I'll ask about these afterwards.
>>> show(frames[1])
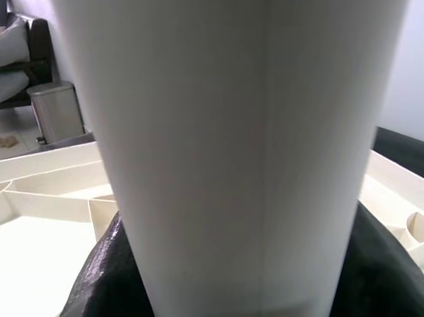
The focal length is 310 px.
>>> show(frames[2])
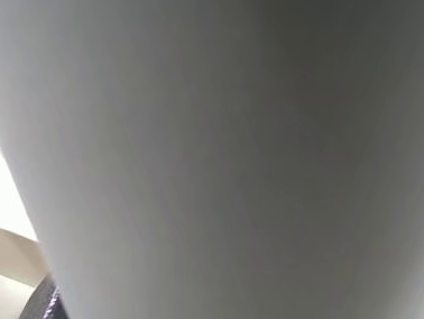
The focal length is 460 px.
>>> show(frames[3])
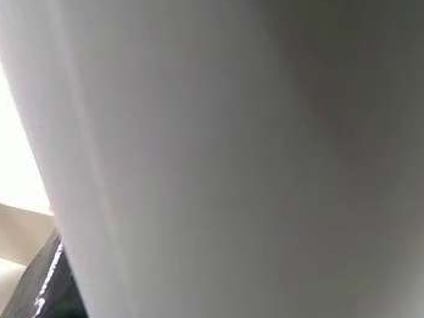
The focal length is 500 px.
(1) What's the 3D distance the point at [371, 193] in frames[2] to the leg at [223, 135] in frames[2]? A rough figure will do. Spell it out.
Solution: seventeen millimetres
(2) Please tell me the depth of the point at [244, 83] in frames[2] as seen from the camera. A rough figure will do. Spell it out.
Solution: forty-one millimetres
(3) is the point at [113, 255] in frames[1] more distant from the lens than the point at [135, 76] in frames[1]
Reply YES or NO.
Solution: YES
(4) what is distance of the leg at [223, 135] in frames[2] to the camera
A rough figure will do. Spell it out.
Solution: forty-four millimetres
